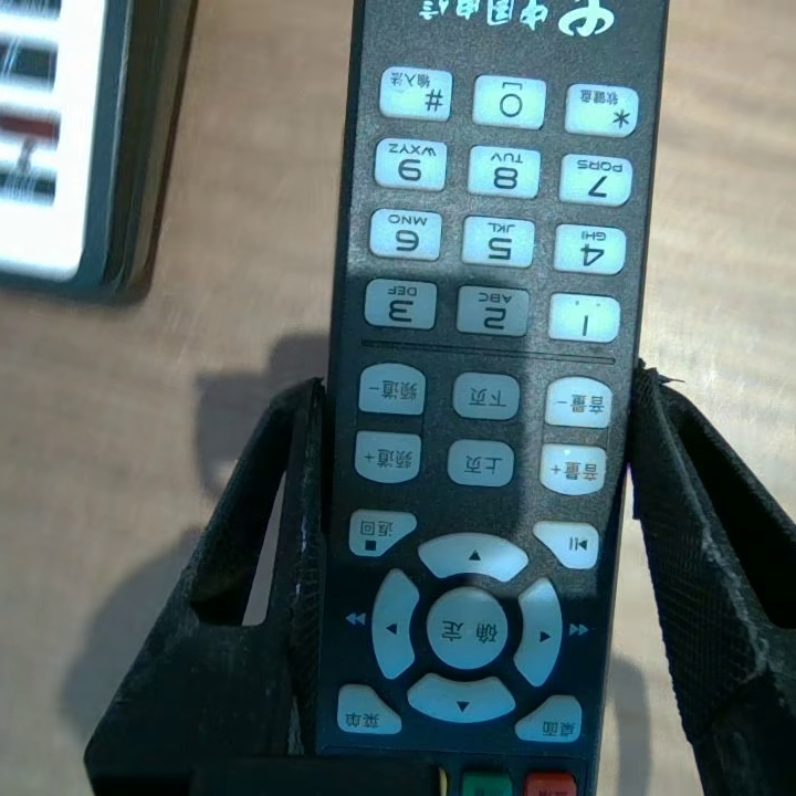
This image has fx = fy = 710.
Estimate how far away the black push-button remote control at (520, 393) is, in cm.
11.0
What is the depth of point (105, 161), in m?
0.17
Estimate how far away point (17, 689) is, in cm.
19.9
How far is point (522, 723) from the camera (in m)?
0.11
